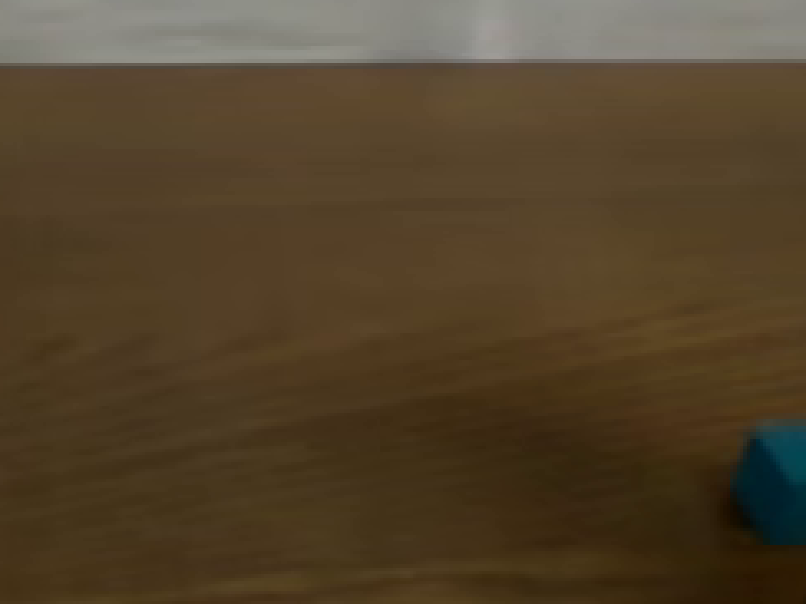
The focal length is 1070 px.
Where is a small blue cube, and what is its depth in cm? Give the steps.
Position in the image: (794, 483)
Endpoints: (796, 424), (796, 542)
Size in the image = 542 − 424 = 118 px
True size ≈ 3.7 cm
Depth = focal length × true size ÷ size in the image = 1070 × 3.7 ÷ 118 = 33.6 cm
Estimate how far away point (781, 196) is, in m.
0.550
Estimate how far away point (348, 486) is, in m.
0.349
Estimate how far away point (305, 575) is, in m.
0.317
